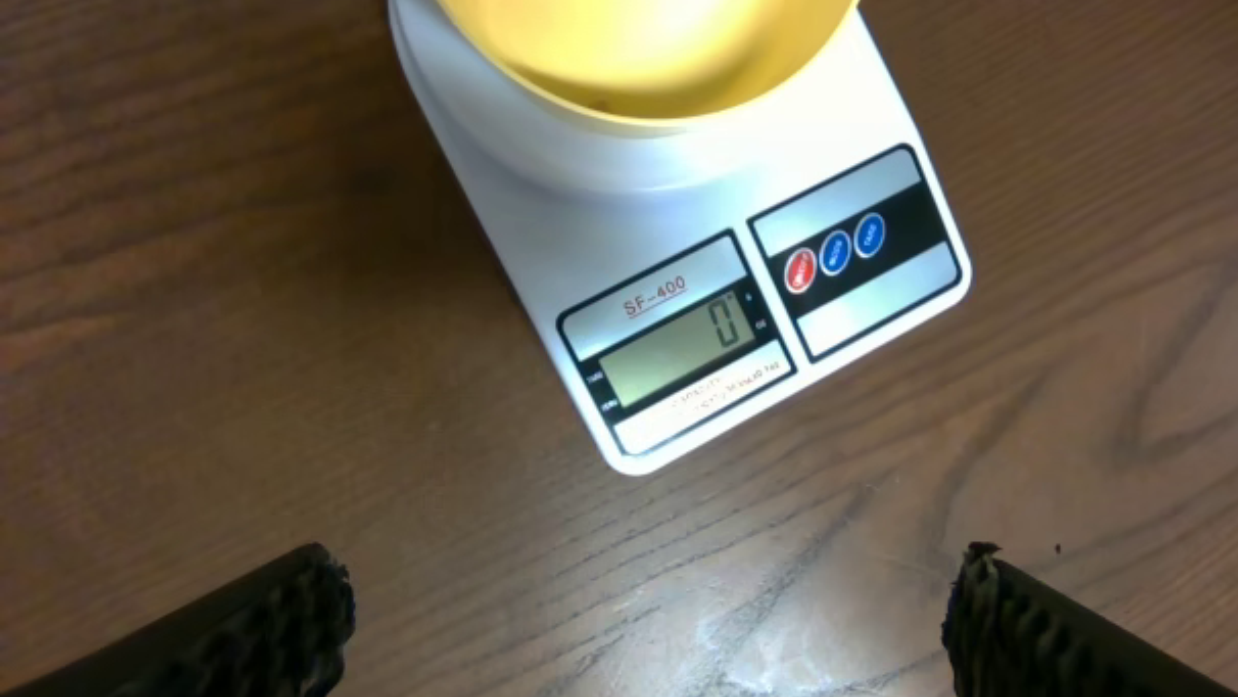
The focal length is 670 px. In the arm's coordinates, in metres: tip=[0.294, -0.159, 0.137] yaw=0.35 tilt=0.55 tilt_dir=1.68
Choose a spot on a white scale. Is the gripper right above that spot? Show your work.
White scale: at (728, 250)
Where the gripper would land: (598, 483)
Gap right in the picture: about 0.041 m
Gap up in the picture: about 0.081 m
Picture right, in the arm's axes = (cos(yaw), sin(yaw)) = (cos(0.35), sin(0.35)) = (0.939, 0.343)
Picture up, in the arm's axes = (-sin(yaw), cos(yaw)) = (-0.343, 0.939)
Move = gap right * picture right + gap up * picture up = 0.041 * (0.939, 0.343) + 0.081 * (-0.343, 0.939) = (0.011, 0.090) m
Target = tip + move = (0.294, -0.159) + (0.011, 0.090) = (0.305, -0.069) m
Length of the move = sqrt(0.011^2 + 0.090^2) = 0.091 m
Lined up (within 0.02 m)? 0.091 >= 0.02, so no
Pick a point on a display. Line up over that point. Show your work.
Display: at (709, 332)
Where the gripper would land: (598, 483)
Gap right in the picture: about 0.036 m
Gap up in the picture: about 0.053 m
Picture right, in the arm's axes = (cos(yaw), sin(yaw)) = (cos(0.35), sin(0.35)) = (0.939, 0.343)
Picture up, in the arm's axes = (-sin(yaw), cos(yaw)) = (-0.343, 0.939)
Move = gap right * picture right + gap up * picture up = 0.036 * (0.939, 0.343) + 0.053 * (-0.343, 0.939) = (0.016, 0.062) m
Target = tip + move = (0.294, -0.159) + (0.016, 0.062) = (0.310, -0.097) m
Length of the move = sqrt(0.016^2 + 0.062^2) = 0.064 m
Lined up before the move (within 0.02 m)? 0.064 >= 0.02, so no
